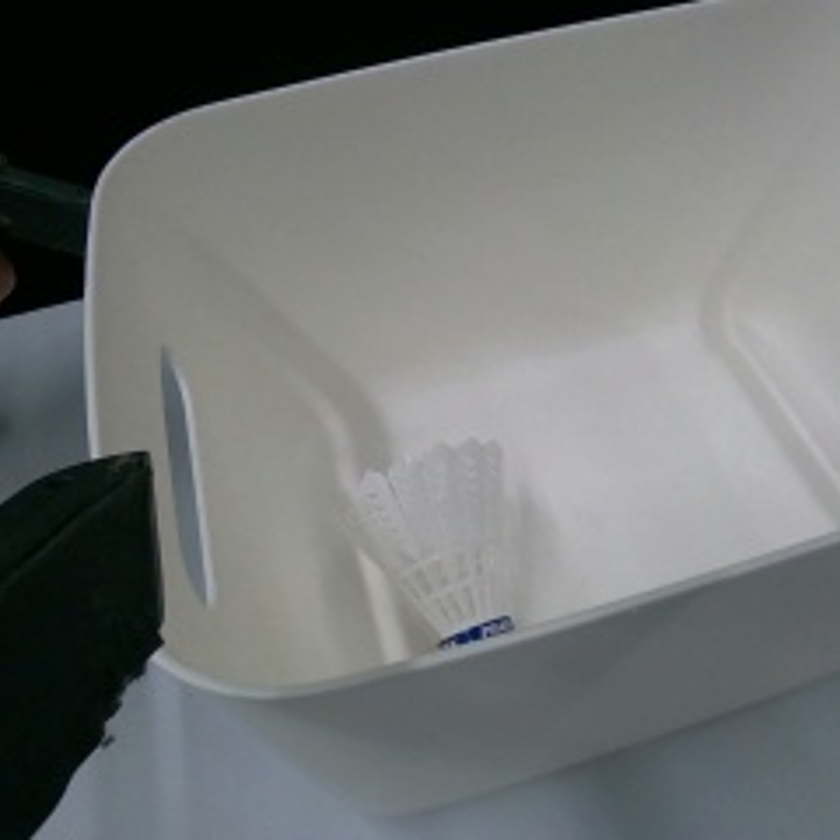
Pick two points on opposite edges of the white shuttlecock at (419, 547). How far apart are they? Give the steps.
Physical size ≈ 5.0 cm
Opposite edges: (369, 554), (504, 537)
Size in the image = √((504 − 369)² + (554 − 537)²) = 136 px
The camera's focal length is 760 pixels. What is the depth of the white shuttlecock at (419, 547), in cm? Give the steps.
Depth = focal length × physical size / size in the image = 760 × 5.0 / 136 = 27.9 cm
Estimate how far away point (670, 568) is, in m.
0.28
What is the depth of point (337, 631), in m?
0.27
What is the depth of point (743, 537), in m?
0.29
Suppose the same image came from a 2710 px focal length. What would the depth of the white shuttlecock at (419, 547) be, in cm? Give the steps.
Depth = focal length × physical size / size in the image = 2710 × 5.0 / 136 = 99.6 cm
